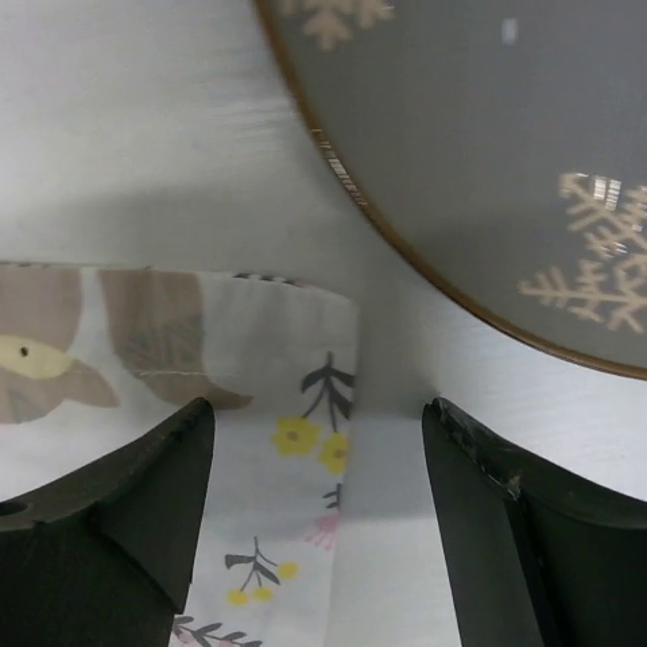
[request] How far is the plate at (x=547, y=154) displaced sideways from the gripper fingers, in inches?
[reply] 1.9 to the right
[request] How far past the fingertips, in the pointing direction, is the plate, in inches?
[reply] 0.6
